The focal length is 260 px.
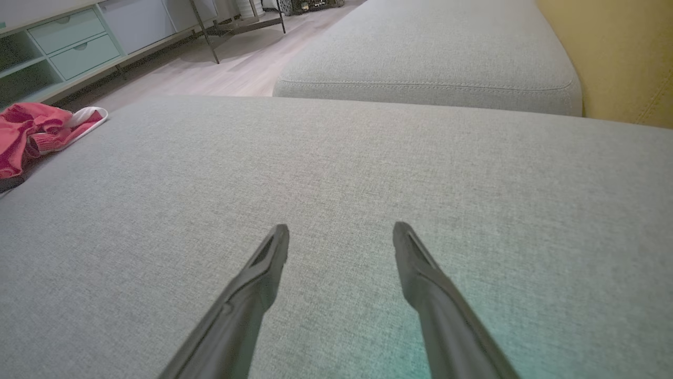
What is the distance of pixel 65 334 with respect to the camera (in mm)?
151

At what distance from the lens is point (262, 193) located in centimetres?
20.3

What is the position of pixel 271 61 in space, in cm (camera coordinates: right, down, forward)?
(-43.6, -98.7, 170.4)

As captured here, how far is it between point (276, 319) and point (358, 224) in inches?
2.94

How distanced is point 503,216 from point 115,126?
49.8cm

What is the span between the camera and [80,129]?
37.4cm

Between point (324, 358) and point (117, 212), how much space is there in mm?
218

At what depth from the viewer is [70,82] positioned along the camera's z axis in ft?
4.964

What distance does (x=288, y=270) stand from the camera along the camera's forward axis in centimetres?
15.3

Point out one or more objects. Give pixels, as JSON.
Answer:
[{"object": "garment", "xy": [31, 132]}]

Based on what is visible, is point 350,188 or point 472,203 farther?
point 350,188

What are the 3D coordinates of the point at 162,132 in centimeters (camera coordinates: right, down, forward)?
(-21.7, -9.7, 31.8)

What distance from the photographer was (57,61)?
1.440 m

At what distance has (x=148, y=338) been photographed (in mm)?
140

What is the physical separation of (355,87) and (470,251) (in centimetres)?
40.0

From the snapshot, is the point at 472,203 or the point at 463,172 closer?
the point at 472,203

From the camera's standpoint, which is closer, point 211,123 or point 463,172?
point 463,172

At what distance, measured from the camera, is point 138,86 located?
70.01 inches
